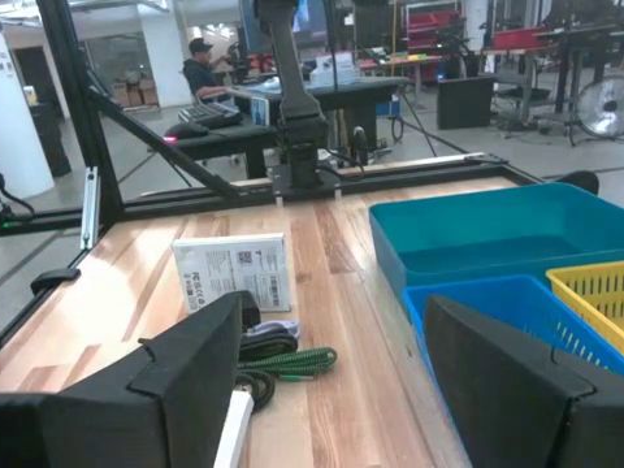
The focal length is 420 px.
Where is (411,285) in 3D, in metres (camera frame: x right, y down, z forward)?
(0.088, 0.046, 0.378)

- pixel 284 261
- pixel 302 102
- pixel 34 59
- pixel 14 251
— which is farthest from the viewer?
pixel 34 59

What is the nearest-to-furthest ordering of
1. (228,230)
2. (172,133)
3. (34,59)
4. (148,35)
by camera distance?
1. (228,230)
2. (172,133)
3. (148,35)
4. (34,59)

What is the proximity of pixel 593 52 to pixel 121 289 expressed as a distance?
472.0 cm

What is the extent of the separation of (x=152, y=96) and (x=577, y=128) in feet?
13.179

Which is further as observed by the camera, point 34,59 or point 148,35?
point 34,59

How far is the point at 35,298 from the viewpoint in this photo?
532 mm

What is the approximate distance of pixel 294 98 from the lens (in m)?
0.738

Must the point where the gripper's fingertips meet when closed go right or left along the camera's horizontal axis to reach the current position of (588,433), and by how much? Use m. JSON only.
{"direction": "right", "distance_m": 0.030}

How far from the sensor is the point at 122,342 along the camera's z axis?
42.6 cm

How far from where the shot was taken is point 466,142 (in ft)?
13.315

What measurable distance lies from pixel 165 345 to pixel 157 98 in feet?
13.959

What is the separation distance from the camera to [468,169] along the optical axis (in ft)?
2.696

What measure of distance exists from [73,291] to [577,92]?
4.592 m

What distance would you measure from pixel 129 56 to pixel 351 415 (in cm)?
417.8

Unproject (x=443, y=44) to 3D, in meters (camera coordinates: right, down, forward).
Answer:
(1.196, -1.719, 3.882)

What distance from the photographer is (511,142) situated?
13.263 feet

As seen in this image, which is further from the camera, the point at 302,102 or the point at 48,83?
the point at 48,83

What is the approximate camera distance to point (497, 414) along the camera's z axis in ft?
0.249

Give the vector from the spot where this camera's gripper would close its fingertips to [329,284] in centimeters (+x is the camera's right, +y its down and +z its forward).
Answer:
(1.4, 3.9, 38.9)

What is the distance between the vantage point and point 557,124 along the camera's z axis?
13.487ft

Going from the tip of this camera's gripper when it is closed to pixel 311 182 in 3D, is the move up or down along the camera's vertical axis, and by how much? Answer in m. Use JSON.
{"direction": "up", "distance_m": 0.114}

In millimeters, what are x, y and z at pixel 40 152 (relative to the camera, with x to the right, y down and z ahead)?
(-2397, -718, 3620)

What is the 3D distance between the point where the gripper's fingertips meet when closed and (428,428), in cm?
24.1

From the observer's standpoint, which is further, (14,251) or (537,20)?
(537,20)

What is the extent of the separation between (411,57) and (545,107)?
62.08 inches

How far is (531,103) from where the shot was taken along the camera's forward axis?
424.3 centimetres
